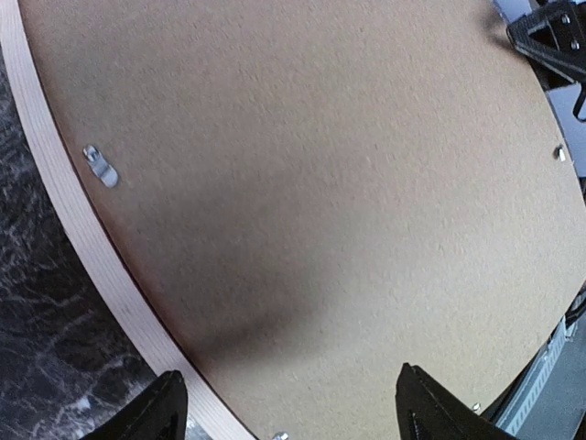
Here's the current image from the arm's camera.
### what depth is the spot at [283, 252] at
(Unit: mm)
137 millimeters

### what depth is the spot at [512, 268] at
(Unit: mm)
163 millimeters

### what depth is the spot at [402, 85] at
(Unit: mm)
150 millimeters

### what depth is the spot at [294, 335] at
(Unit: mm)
137 millimeters

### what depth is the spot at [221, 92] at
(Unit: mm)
133 millimeters

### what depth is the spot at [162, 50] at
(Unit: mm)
128 millimeters

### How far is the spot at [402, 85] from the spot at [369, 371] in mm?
151 millimeters

